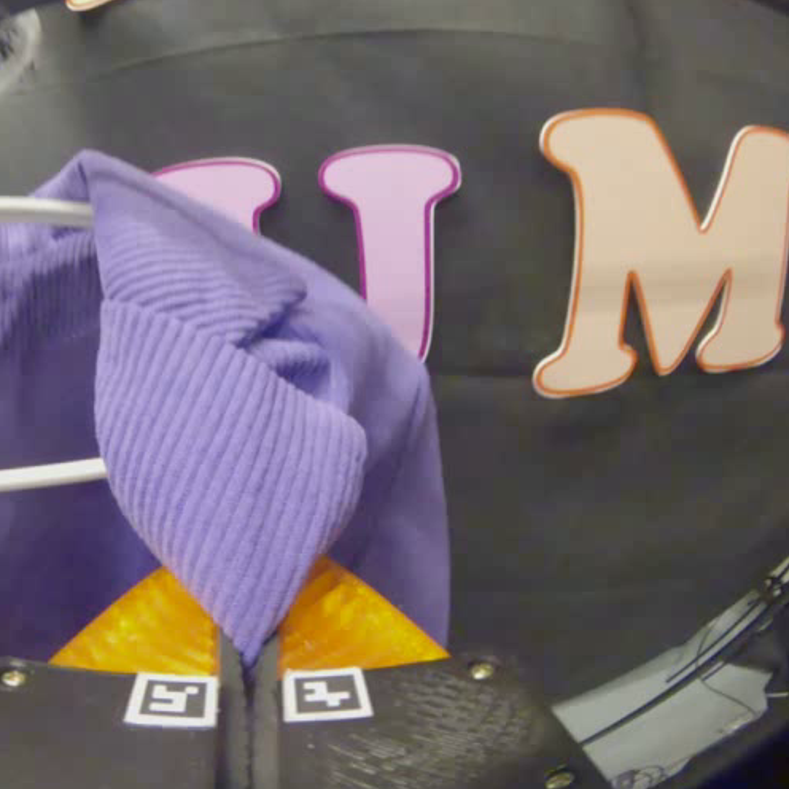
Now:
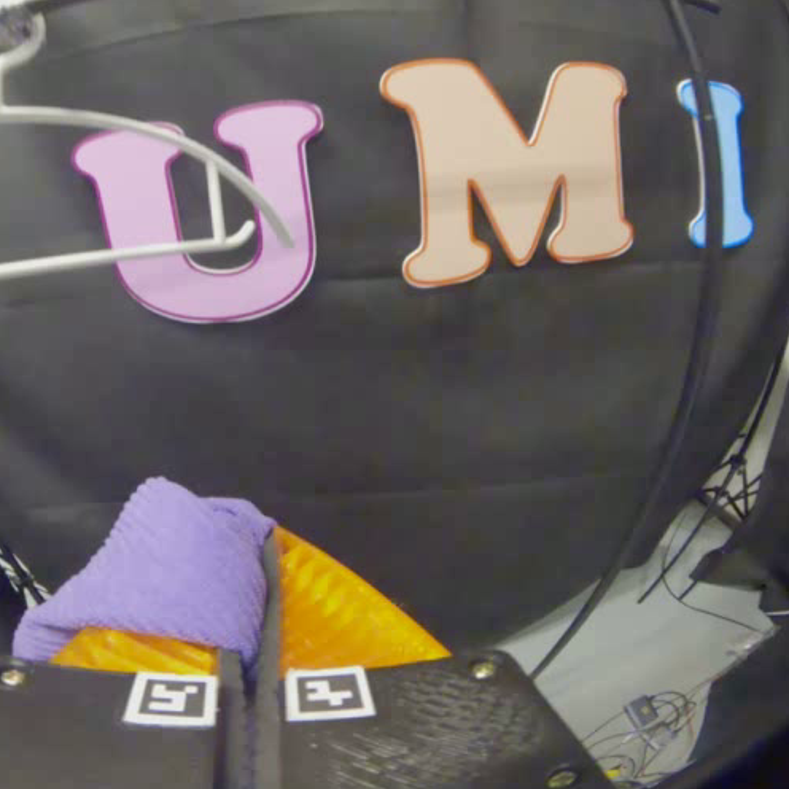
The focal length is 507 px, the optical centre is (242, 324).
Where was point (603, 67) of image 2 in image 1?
[783, 135]
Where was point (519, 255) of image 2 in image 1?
[665, 363]
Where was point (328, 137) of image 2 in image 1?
[463, 199]
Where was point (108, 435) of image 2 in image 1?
hidden
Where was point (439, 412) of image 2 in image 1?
[537, 526]
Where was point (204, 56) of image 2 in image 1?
[313, 77]
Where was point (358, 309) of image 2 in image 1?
[464, 409]
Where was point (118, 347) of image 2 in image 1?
hidden
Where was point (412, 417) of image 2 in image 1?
[507, 529]
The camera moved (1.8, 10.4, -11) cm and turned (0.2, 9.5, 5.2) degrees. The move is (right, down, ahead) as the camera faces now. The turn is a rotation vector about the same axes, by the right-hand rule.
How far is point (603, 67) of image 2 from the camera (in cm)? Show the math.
Same point in image 1: (783, 135)
Lens distortion: too large to triangulate
Depth by eye ≈ 44.7 cm
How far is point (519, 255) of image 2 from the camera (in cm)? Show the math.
Same point in image 1: (665, 363)
Lens distortion: too large to triangulate
Depth by eye ≈ 55.1 cm
